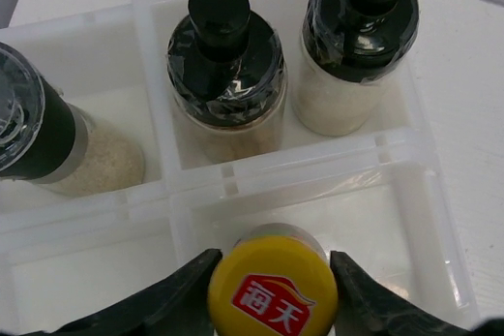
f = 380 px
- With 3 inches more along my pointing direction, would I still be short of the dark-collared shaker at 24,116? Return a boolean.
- False
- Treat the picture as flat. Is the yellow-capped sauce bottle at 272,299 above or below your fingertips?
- The yellow-capped sauce bottle at 272,299 appears below the fingertips in the picture.
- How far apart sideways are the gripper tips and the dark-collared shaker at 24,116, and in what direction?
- From here, 10.9 centimeters to the left.
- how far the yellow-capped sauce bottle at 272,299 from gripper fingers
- About 5.0 centimeters straight-line.
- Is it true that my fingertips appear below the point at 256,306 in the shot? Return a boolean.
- False.
